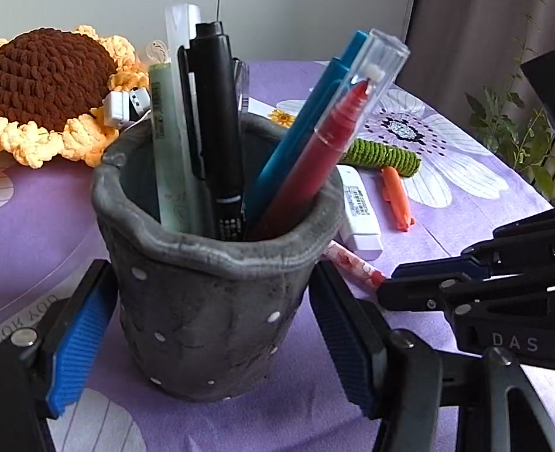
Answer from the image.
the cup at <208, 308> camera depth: 8.8 cm.
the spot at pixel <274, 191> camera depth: 10.5 cm.
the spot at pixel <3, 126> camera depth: 18.4 cm.
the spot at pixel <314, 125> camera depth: 9.3 cm.
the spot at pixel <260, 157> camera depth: 12.0 cm.
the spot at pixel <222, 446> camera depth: 12.6 cm.
